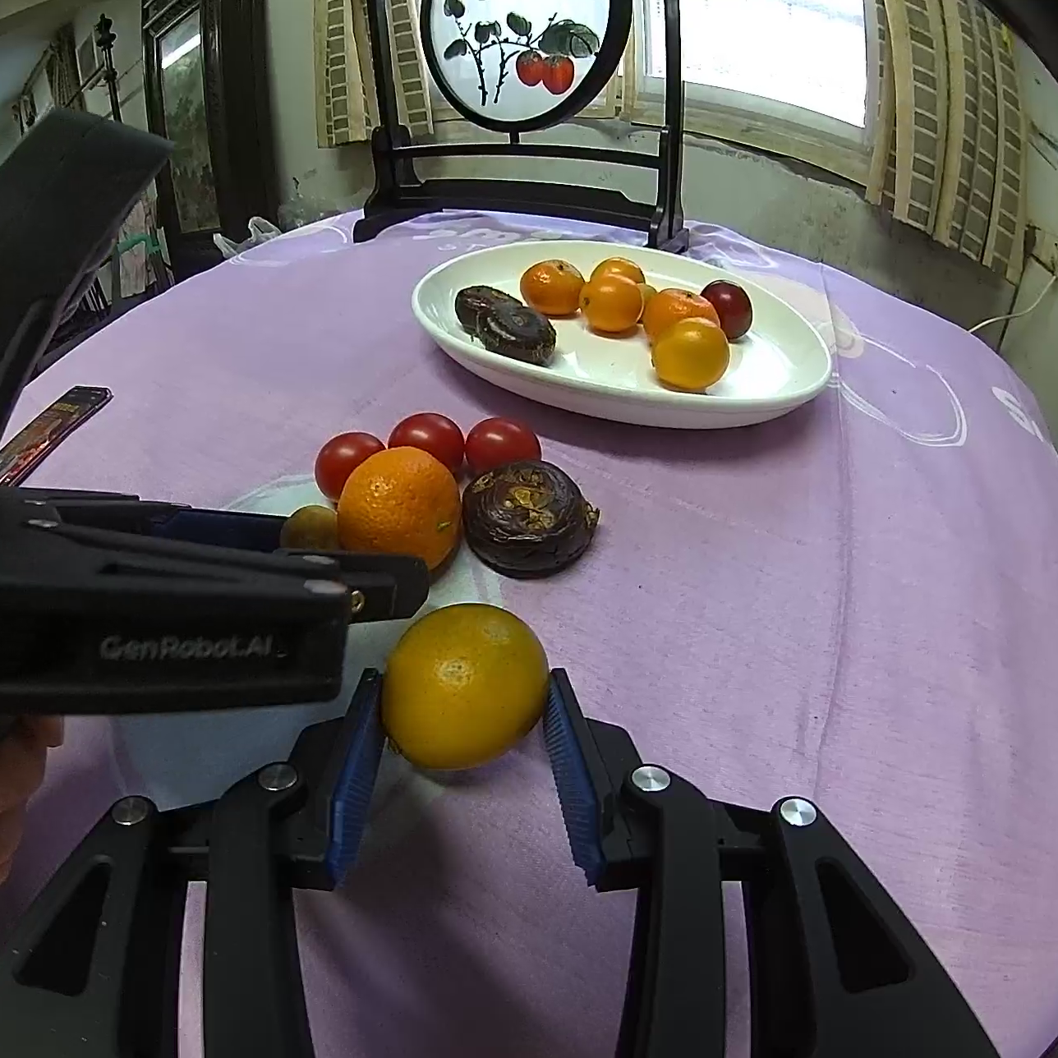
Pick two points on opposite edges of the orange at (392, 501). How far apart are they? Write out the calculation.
Real size ≈ 3.9 cm
Endpoints: (343, 490), (460, 516)
Size in pixels = √((460 − 343)² + (516 − 490)²) = 120 px
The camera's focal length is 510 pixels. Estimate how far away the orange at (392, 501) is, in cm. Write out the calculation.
Distance = focal length × real size ÷ size in pixels = 510 × 3.9 ÷ 120 = 16.6 cm
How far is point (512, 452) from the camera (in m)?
0.192
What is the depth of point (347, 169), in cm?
115.5
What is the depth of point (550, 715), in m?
0.110
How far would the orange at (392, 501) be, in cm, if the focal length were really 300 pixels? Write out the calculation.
Distance = focal length × real size ÷ size in pixels = 300 × 3.9 ÷ 120 = 9.8 cm
